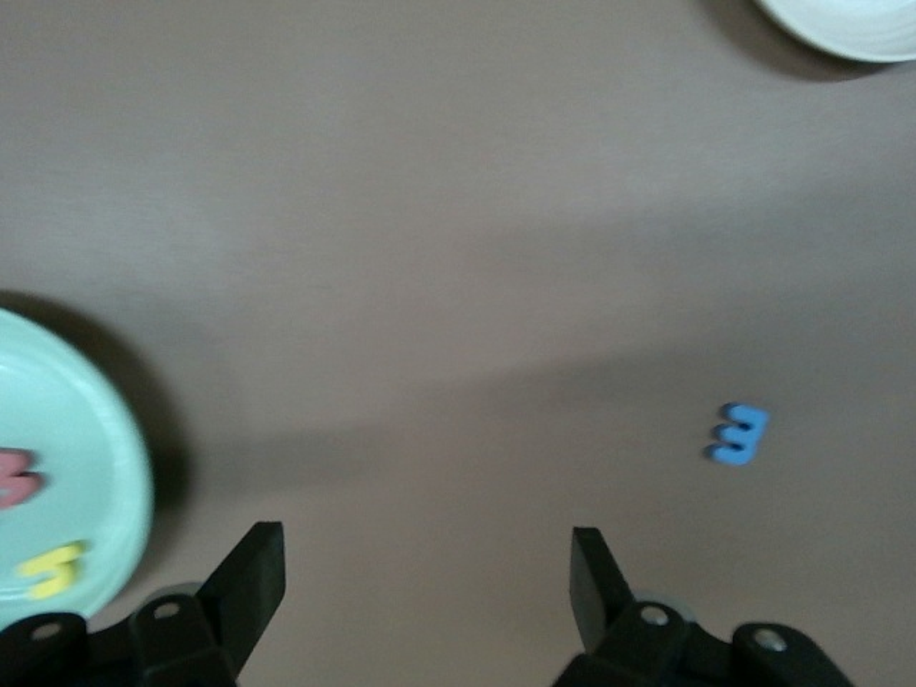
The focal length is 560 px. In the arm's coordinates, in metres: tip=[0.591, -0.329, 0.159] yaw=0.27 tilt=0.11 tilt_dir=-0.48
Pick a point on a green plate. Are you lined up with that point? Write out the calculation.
Green plate: pixel (75, 536)
Going straight down, the gripper lands at: (421, 409)
Error right in the image ≈ -0.202 m
Error up in the image ≈ -0.067 m
Image right, in the arm's axes = (cos(yaw), sin(yaw)) = (cos(0.27), sin(0.27)) = (0.964, 0.267)
Image up, in the arm's axes = (-sin(yaw), cos(yaw)) = (-0.267, 0.964)
Move = error right × image right + error up × image up = -0.202 × (0.964, 0.267) + (-0.067) × (-0.267, 0.964) = (-0.177, -0.119) m
Target = tip + move = (0.591, -0.329) + (-0.177, -0.119) = (0.414, -0.448) m
Length of the move = √((-0.177)² + (-0.119)²) = 0.213 m
Lined up (within 0.02 m)? 0.213 ≥ 0.02, so no
